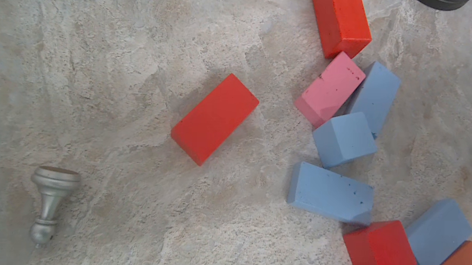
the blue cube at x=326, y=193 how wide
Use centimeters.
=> Around 2.9 cm.
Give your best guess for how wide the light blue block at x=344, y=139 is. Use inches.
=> Around 1.5 in.
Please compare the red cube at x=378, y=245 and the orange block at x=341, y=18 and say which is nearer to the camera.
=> The red cube.
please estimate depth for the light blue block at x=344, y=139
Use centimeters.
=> Around 21.5 cm.
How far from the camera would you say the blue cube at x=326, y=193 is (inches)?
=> Around 8.5 in.
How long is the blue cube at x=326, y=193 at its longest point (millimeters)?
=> Around 62 mm.
